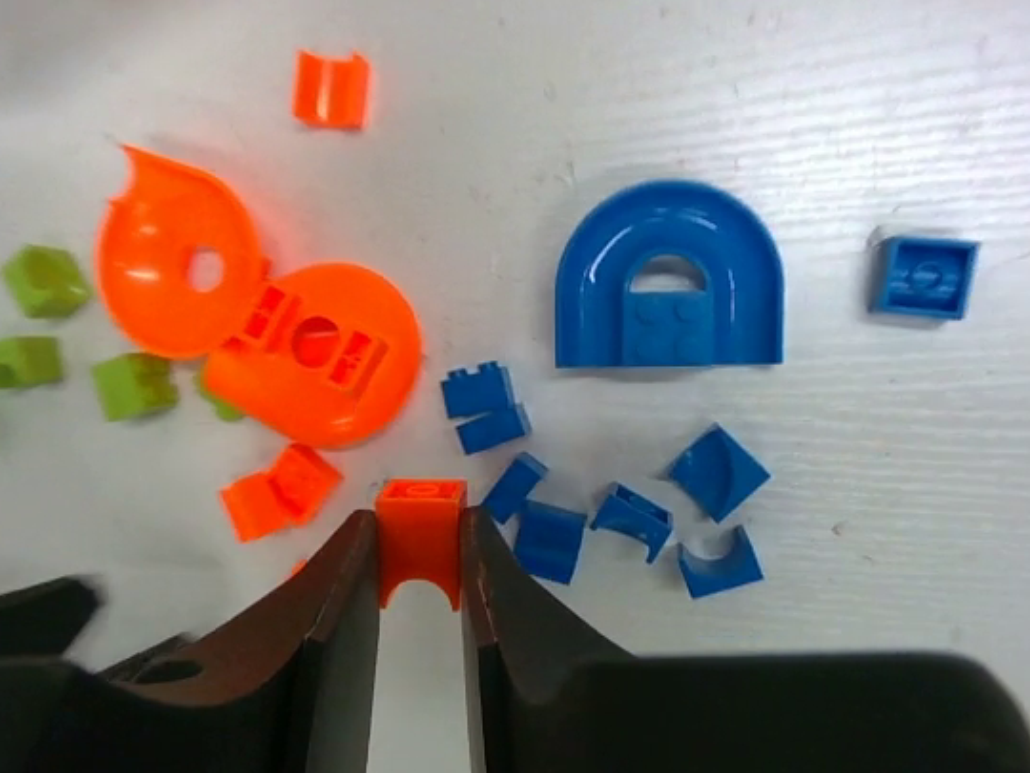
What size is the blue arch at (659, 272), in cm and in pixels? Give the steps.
True size: about 4.7 cm
Opposite edges: (557, 272), (781, 272)
Size in the image = 781 - 557 = 224 px
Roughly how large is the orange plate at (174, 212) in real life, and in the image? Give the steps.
True size: about 4.7 cm
Opposite edges: (153, 354), (205, 172)
Size in the image = sqrt((205 - 153)^2 + (354 - 172)^2) = 189 px
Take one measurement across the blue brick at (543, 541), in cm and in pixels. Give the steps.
True size: about 1.5 cm
Opposite edges: (517, 534), (578, 550)
Size in the image = sqrt((578 - 517)^2 + (550 - 534)^2) = 63 px
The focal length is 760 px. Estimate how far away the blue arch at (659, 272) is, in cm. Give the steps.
Depth = focal length * true size / size in the image = 760 * 4.7 / 224 = 15.9 cm
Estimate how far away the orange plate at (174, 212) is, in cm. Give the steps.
Depth = focal length * true size / size in the image = 760 * 4.7 / 189 = 18.9 cm
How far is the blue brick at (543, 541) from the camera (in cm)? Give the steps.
Depth = focal length * true size / size in the image = 760 * 1.5 / 63 = 18.1 cm
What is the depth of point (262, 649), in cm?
8.0
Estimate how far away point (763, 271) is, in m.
0.159
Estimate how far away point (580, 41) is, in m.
0.174
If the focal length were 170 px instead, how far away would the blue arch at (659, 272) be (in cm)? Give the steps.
Depth = focal length * true size / size in the image = 170 * 4.7 / 224 = 3.6 cm
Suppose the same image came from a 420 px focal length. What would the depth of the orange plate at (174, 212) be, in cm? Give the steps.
Depth = focal length * true size / size in the image = 420 * 4.7 / 189 = 10.4 cm
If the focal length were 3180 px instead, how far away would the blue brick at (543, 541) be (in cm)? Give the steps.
Depth = focal length * true size / size in the image = 3180 * 1.5 / 63 = 75.7 cm
